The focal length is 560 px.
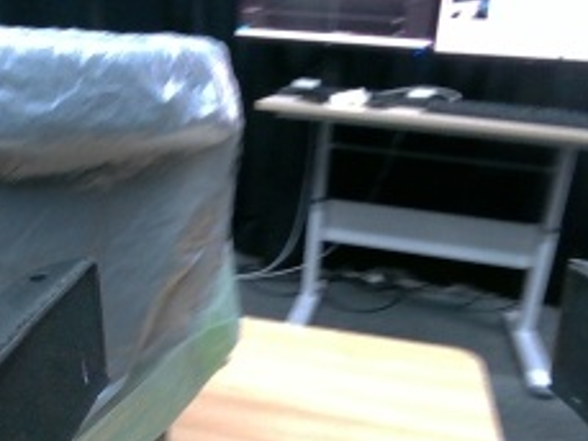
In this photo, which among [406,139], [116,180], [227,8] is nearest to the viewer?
[116,180]

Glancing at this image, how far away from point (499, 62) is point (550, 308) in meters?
0.902

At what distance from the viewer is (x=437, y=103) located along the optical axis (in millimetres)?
1584

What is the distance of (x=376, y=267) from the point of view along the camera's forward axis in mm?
2211

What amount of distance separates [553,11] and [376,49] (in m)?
0.521

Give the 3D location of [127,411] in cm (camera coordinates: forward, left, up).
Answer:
(14.6, 4.5, -5.1)

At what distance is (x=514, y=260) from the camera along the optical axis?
182.2 cm

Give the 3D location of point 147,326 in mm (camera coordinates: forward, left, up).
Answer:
(144, 38, -28)

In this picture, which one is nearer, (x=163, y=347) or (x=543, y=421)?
(x=163, y=347)

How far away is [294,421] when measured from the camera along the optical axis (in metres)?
0.419

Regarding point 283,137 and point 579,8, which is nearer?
point 579,8

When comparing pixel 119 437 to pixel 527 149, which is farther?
pixel 527 149

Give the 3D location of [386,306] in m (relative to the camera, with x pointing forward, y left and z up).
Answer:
(1.979, -0.326, -0.307)

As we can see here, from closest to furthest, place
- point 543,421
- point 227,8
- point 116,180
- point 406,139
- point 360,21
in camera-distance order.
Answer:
point 116,180 < point 543,421 < point 360,21 < point 406,139 < point 227,8

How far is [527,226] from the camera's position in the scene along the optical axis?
1.808 m

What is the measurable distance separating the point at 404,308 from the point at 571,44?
968mm

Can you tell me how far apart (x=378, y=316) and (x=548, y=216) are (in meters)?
0.622

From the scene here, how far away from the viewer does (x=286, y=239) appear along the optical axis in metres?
2.169

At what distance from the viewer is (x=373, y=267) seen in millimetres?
2212

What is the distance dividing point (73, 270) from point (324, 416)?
0.380 metres

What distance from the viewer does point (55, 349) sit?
0.245ft

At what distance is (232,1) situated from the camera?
2.054 metres

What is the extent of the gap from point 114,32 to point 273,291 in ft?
3.301
